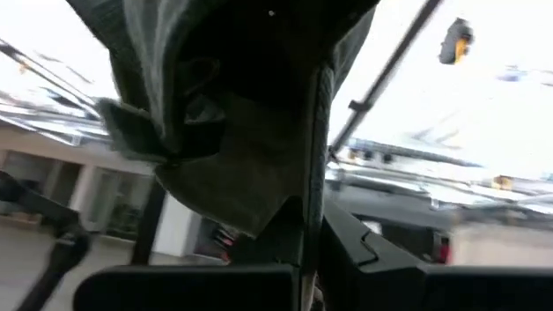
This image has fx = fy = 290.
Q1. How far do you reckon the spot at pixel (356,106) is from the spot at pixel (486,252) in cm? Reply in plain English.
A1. The Euclidean distance from the spot at pixel (356,106) to the spot at pixel (486,252) measures 198.8 centimeters.

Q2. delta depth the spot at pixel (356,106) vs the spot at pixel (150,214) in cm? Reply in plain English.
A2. Subtracting the depth of the spot at pixel (150,214) from that of the spot at pixel (356,106) gives 157.8 centimeters.

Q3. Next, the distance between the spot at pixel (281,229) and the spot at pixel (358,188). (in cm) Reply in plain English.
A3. Going straight from the spot at pixel (281,229) to the spot at pixel (358,188) covers 550.4 centimeters.

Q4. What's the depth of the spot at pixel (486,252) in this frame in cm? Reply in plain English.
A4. Looking through the camera, the spot at pixel (486,252) is about 34.5 centimeters away.

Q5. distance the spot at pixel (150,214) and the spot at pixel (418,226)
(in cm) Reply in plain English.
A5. The spot at pixel (150,214) and the spot at pixel (418,226) sit about 556.5 centimeters from each other.

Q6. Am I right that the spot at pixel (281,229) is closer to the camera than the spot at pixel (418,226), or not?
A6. yes

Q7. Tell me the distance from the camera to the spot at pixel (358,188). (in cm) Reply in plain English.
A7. The depth of the spot at pixel (358,188) is 532.2 centimeters.

